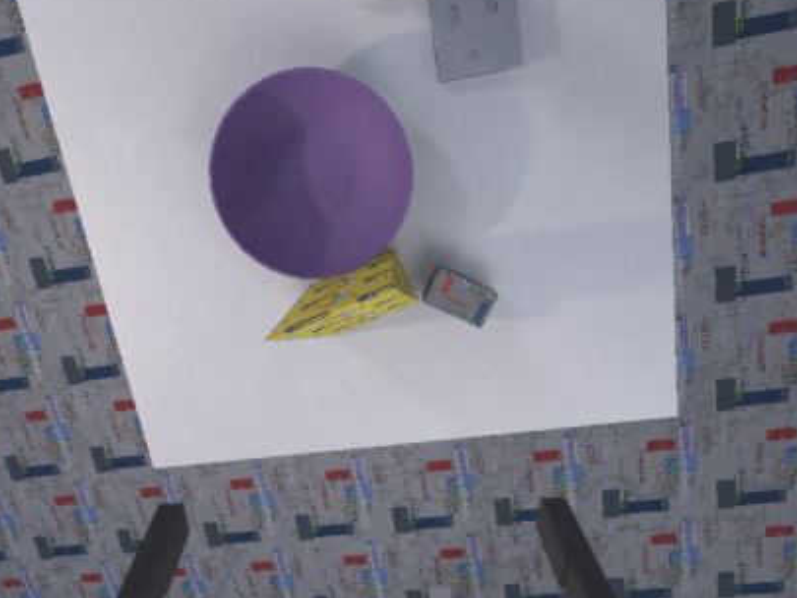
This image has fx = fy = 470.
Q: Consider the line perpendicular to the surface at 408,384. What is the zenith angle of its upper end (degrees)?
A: around 0 deg
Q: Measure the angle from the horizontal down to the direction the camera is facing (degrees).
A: around 75 deg
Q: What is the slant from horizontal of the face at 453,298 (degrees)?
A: around 0 deg
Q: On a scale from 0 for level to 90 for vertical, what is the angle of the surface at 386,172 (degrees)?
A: around 43 deg
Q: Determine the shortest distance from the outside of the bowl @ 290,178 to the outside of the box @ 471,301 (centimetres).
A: around 5.7 centimeters
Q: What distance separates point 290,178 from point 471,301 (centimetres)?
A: around 21.6 centimeters
